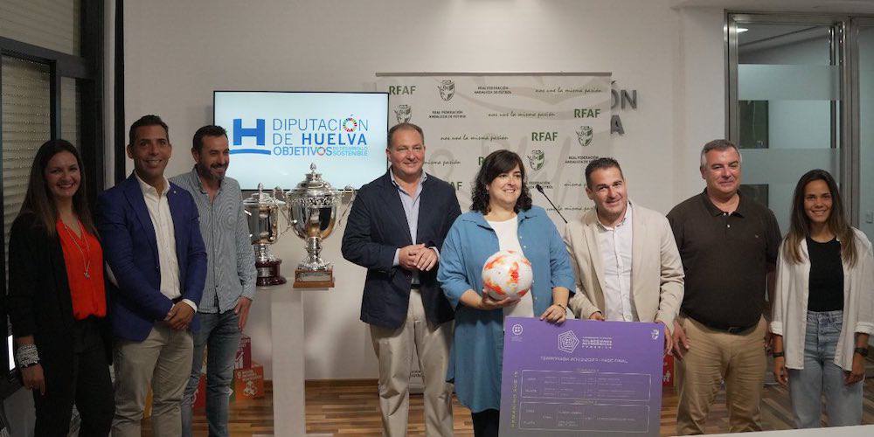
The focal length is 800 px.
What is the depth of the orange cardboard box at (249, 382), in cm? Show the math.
Edges: (253, 364), (253, 399)
True span ≈ 21.1 cm
Apparent span = 399 - 364 = 35 px
Distance from the camera = focal length × true span / apparent span = 800 × 21.1 / 35 = 482.3 cm
